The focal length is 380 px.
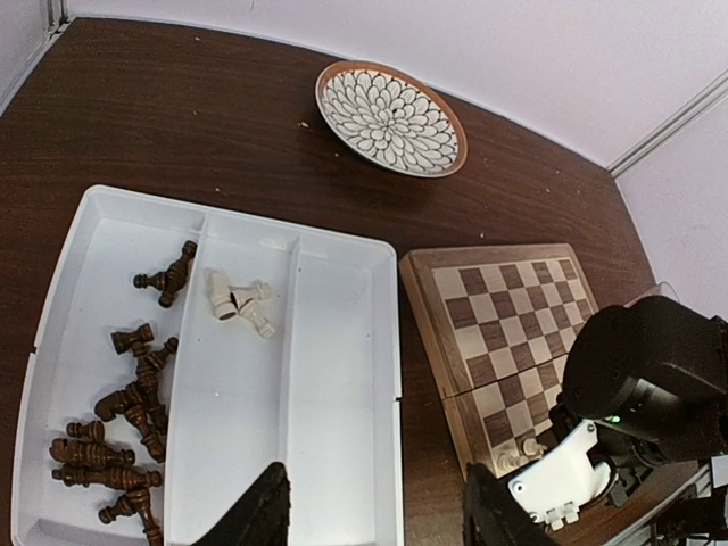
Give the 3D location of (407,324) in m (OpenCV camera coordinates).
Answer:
(0.032, 0.039, 0.360)

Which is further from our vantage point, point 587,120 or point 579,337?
point 587,120

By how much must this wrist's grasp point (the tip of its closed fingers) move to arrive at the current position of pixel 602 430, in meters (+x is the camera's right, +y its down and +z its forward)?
(0.152, 0.046, 0.121)

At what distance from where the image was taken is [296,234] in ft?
1.020

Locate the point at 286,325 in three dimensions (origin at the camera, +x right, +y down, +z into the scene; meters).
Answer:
(-0.071, 0.034, 0.303)

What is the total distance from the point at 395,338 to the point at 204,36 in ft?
1.537

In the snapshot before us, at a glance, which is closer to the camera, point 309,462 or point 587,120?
point 309,462

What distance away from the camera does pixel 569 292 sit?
0.453 metres

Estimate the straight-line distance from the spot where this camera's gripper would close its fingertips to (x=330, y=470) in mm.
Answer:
203

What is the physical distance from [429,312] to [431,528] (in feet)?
0.645

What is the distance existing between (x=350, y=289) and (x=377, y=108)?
26.5cm

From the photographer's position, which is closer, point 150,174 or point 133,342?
point 133,342

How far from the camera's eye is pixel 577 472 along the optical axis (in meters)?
0.206

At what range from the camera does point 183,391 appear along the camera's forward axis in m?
0.249

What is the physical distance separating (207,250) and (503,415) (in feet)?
0.996

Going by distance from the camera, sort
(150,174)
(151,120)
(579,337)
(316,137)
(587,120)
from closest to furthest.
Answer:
(579,337) → (150,174) → (151,120) → (316,137) → (587,120)

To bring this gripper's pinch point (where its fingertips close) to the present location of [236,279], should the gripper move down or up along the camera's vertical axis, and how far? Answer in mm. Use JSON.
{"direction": "up", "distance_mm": 57}

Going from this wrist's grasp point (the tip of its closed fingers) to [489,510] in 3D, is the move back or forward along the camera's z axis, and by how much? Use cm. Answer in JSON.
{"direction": "back", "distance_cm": 2.3}

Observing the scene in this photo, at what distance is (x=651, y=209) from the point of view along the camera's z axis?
73.5 centimetres

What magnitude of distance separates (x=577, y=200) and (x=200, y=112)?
0.623 meters

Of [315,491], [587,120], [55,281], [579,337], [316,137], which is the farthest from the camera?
[587,120]

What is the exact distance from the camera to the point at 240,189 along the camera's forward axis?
344mm

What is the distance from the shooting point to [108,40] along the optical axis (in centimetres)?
34.7

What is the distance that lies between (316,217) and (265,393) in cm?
17.5

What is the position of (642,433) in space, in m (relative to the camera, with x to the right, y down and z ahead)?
(0.131, 0.073, 0.146)

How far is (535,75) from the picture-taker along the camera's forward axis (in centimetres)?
58.3

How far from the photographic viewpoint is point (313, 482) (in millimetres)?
261
